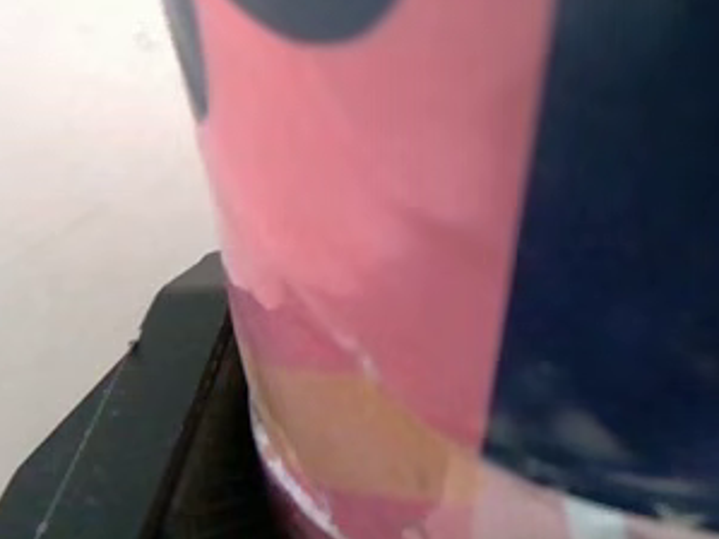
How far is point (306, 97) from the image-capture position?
49 millimetres

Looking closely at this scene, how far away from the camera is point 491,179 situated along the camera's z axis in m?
0.04

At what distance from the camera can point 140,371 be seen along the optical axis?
7.1cm

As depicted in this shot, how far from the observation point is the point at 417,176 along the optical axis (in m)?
0.05

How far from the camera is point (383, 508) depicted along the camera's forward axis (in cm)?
6.1

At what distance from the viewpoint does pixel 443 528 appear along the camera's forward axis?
5.9 centimetres

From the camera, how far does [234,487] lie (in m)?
0.07

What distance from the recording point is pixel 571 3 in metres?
0.04

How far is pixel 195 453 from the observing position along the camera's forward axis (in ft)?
0.22
